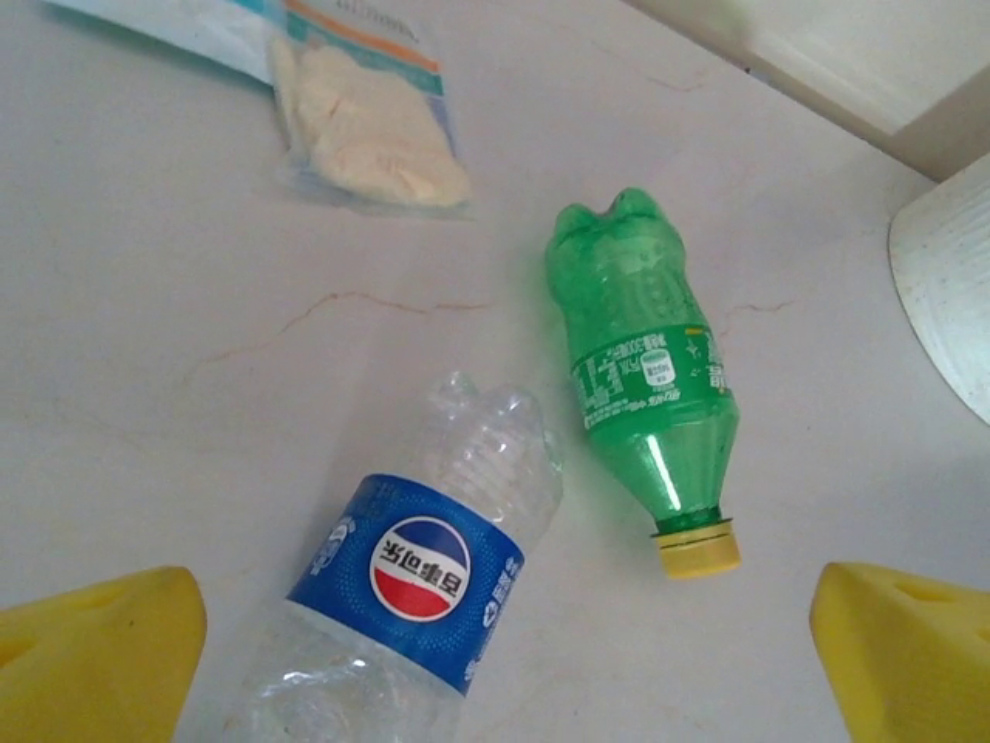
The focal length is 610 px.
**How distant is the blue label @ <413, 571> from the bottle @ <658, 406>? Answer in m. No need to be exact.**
0.11 m.

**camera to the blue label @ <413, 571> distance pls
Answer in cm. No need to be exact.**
16 cm.

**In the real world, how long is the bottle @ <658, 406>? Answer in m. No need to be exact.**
0.15 m.

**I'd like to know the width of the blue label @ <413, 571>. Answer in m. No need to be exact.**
0.05 m.

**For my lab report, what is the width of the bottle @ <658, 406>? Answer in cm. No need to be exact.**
6 cm.

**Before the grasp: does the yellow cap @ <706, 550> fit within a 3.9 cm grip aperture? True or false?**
True.

